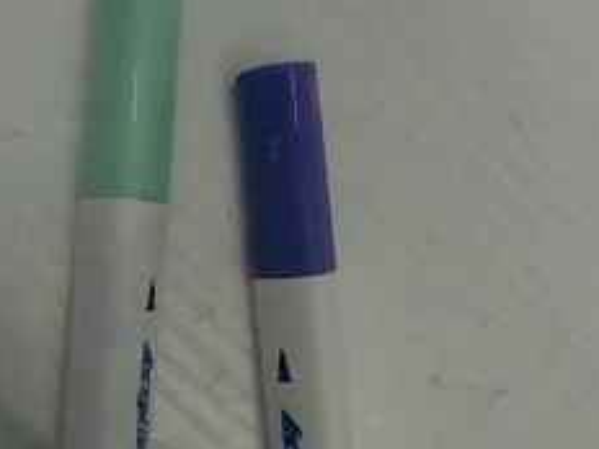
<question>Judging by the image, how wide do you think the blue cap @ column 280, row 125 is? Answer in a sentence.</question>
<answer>The physical width of the blue cap @ column 280, row 125 comes out to 0.011 meters.</answer>
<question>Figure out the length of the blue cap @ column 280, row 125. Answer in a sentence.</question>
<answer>The longest measurement of the blue cap @ column 280, row 125 is around 0.030 meters.</answer>
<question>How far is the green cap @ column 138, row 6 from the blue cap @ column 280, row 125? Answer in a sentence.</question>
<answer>The vector from the green cap @ column 138, row 6 to the blue cap @ column 280, row 125 has a length of 0.026 meters.</answer>
